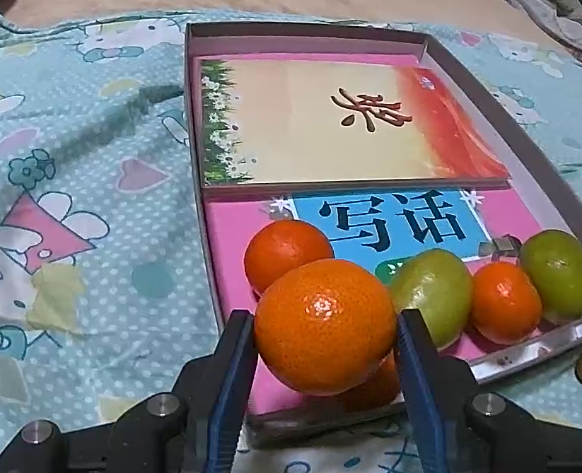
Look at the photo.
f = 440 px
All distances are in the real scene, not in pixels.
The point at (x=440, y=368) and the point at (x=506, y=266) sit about 12 cm from each other.
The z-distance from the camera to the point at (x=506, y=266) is 19 cm.
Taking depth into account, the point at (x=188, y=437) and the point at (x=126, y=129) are 23 cm apart.
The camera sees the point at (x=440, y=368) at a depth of 9 cm.
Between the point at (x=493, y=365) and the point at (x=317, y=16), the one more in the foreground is the point at (x=493, y=365).
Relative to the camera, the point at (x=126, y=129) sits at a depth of 25 cm.
